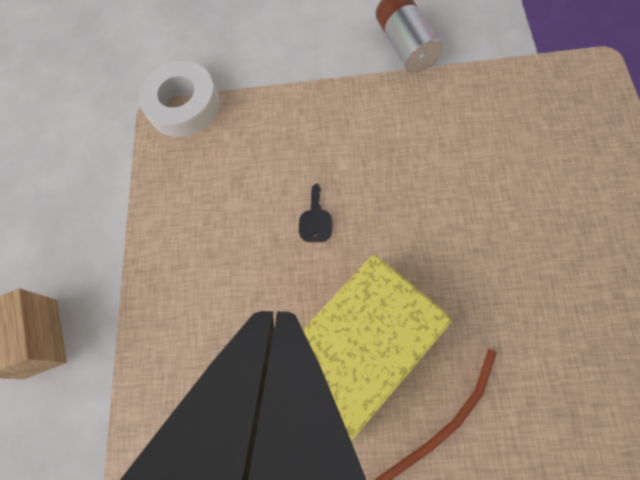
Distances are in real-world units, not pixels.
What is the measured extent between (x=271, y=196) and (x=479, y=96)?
190 mm

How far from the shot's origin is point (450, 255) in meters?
0.315

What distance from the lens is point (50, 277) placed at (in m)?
0.338

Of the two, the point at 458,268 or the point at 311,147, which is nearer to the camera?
the point at 458,268

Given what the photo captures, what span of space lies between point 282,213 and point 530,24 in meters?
1.147

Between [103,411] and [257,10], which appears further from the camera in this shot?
[257,10]

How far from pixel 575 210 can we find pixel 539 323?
0.091m

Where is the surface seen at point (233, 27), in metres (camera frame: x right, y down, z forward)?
(-0.081, -0.199, 0.406)

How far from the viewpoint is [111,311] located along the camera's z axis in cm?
32.4

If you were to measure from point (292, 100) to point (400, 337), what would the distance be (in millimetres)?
222

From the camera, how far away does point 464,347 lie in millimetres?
293

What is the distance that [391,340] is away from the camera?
0.865 feet

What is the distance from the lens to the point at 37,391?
0.309 metres

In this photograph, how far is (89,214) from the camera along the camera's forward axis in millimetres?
353

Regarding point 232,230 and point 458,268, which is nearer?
point 458,268

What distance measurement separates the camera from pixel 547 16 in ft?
3.792

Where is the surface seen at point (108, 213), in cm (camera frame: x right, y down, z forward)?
(-17.2, -2.2, 35.2)
